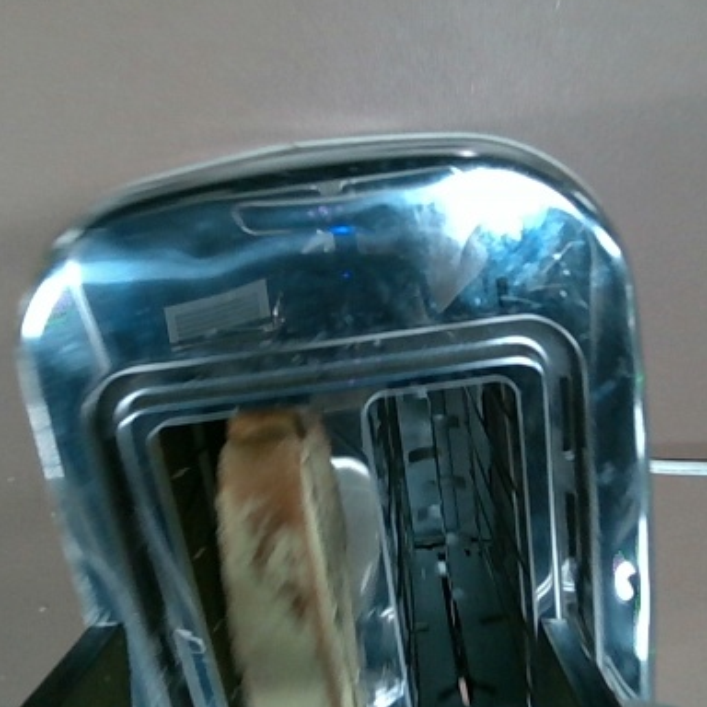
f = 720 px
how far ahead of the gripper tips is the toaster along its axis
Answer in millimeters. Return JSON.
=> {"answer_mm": 6}
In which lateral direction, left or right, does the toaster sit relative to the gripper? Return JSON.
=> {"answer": "right"}
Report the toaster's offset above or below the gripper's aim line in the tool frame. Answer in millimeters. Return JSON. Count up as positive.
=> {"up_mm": 79}
